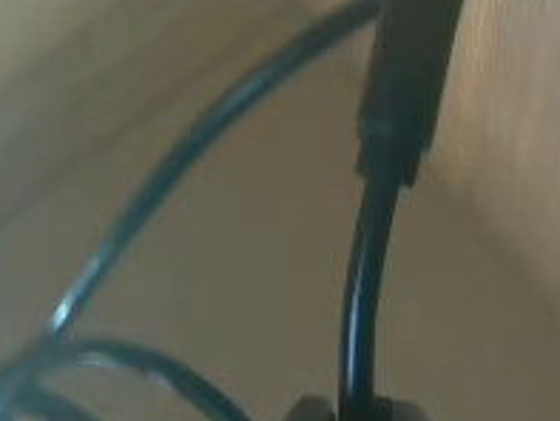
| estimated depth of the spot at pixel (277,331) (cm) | 85.7 |
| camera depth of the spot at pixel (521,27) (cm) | 37.5 |
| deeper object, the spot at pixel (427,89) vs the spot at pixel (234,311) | spot at pixel (234,311) |
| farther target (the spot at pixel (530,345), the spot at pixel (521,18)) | spot at pixel (530,345) |
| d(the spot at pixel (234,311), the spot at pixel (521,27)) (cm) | 54.0 |
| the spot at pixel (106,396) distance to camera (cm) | 85.9 |
